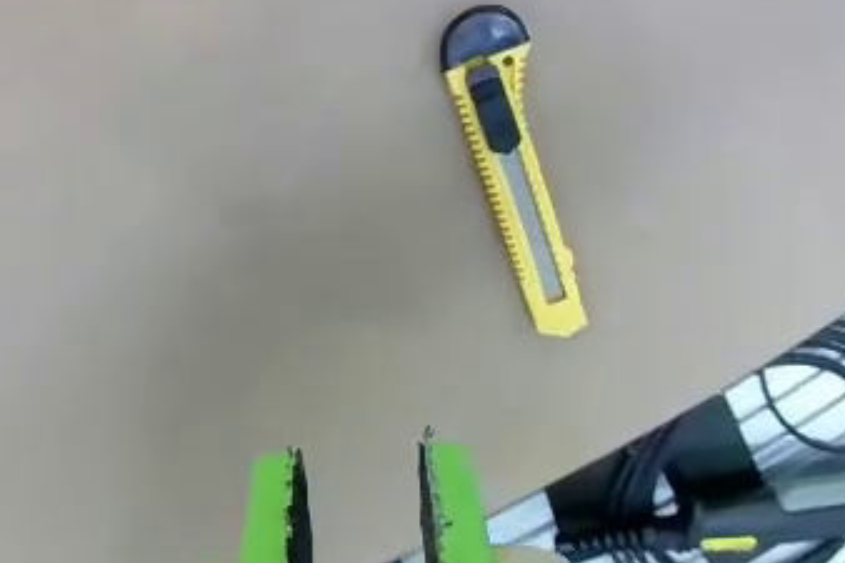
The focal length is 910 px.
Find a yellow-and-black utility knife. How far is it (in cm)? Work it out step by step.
Location: (486, 43)
Edges: (476, 8), (543, 334)
Apparent size = √((543 − 476)² + (334 − 8)²) = 333 px
Physical size ≈ 14.3 cm
Depth = focal length × physical size ÷ apparent size = 910 × 14.3 ÷ 333 = 39.1 cm
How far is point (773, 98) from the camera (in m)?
0.35
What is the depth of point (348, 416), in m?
0.41
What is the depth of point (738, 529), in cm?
51.8
